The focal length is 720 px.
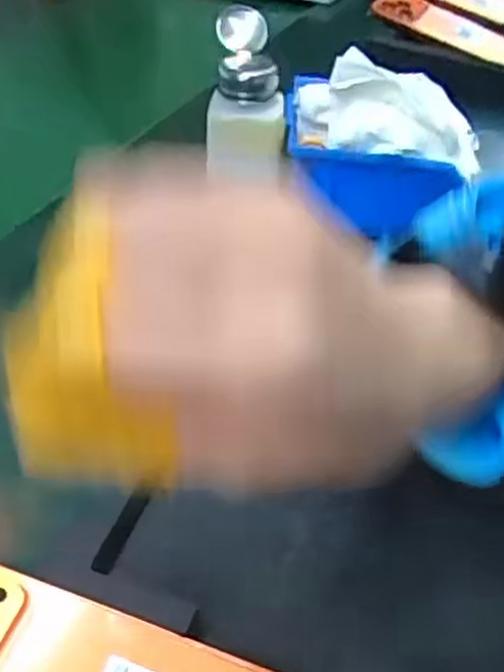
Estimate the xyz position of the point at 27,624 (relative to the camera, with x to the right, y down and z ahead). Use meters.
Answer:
(-0.086, 0.110, 0.263)

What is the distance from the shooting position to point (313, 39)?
87.0 centimetres

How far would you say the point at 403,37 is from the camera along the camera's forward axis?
0.748m

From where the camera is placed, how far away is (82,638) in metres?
0.264

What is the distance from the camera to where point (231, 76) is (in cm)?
50.5

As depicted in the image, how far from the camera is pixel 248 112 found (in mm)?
507

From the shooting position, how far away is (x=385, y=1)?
80.9cm

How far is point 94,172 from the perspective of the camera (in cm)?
17.5

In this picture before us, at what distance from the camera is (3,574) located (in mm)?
275

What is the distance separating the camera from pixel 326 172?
51.6 centimetres
